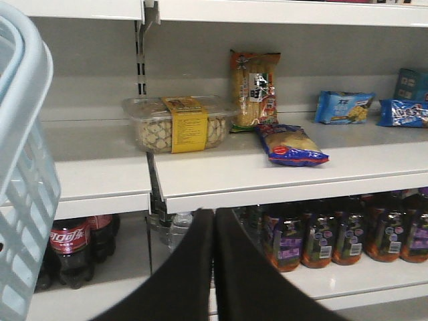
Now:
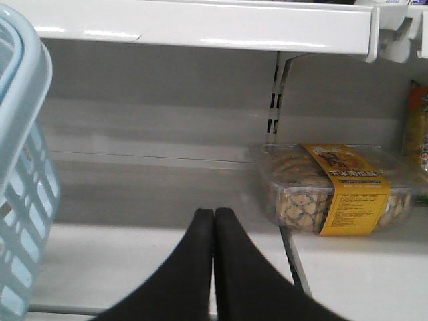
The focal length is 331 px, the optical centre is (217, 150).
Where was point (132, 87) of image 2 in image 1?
hidden
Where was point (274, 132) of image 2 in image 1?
[144, 93]
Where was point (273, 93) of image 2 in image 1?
[138, 63]
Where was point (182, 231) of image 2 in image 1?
[74, 161]
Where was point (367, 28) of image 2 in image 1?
[141, 9]
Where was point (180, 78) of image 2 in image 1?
[61, 55]
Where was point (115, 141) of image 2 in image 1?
hidden
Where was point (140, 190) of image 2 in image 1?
hidden
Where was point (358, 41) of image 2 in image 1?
[137, 16]
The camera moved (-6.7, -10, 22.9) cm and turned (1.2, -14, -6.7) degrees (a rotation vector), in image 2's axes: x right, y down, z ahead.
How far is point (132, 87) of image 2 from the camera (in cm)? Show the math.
Same point in image 1: hidden, so can't triangulate
Depth ≈ 59.2 cm
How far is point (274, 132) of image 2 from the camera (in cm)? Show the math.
Same point in image 1: (144, 93)
Lens distortion: small
Without the rotation = (144, 93) rotated by (-1.2, 14, 6.7) degrees = (232, 98)
Shift in x = 232 - 274 = -42 px
Pixels from centre = 232 - 217 = 15 px
Depth = (focal length · move right - pixels from centre · move ahead) / shift = (331 · (-6.7) - 15 · 22.9) / (-42) = (-2217.7 - 343.5) / (-42) = -2561.2 / (-42) = 61.0 cm
